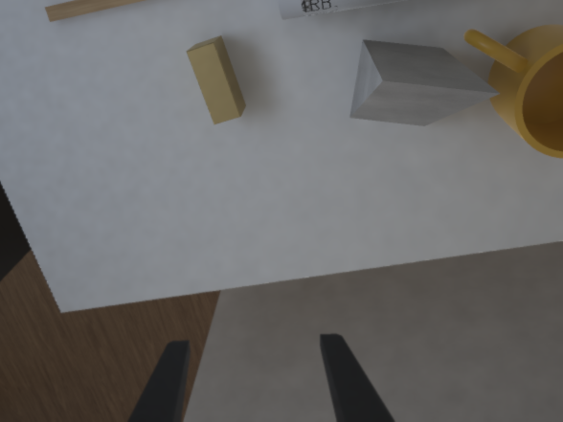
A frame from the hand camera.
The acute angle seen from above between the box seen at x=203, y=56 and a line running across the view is 72°.
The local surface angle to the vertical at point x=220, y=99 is 90°.
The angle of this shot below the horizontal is 63°.
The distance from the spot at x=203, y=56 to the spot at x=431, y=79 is 7 inches.
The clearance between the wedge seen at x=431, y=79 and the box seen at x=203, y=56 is 3 inches.
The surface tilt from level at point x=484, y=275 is 90°.
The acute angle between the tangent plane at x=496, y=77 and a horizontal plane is 89°.
